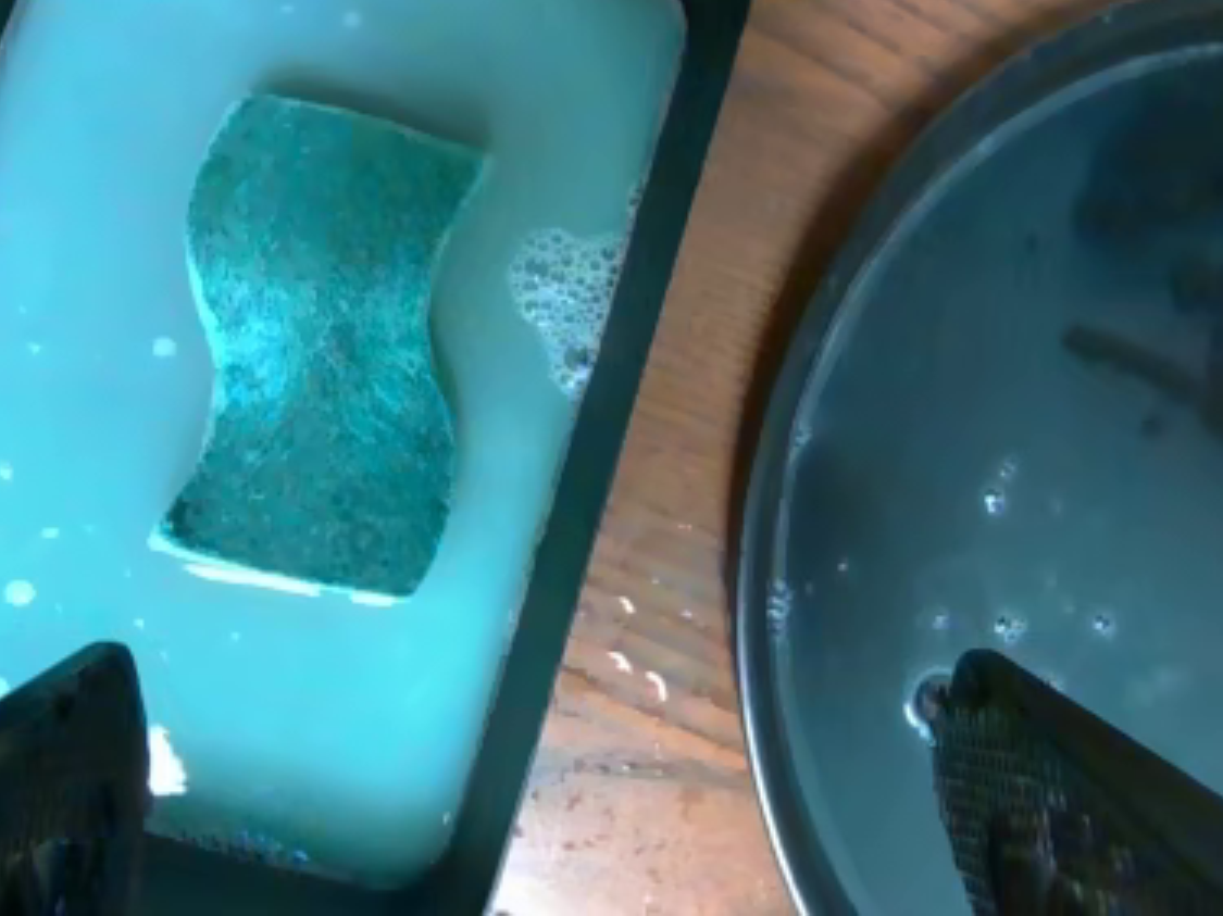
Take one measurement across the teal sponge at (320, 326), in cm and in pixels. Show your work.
Actual size: about 11.1 cm
Opposite edges: (300, 578), (338, 113)
Apparent size = sqrt((338 - 300)^2 + (578 - 113)^2) = 467 px
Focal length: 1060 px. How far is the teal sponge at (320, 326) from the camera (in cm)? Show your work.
Distance from the camera = focal length * actual size / apparent size = 1060 * 11.1 / 467 = 25.2 cm
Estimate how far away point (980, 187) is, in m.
0.306
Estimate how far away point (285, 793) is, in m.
0.271
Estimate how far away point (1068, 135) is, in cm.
31.1
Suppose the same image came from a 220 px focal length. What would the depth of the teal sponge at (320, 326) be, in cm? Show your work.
Distance from the camera = focal length * actual size / apparent size = 220 * 11.1 / 467 = 5.2 cm
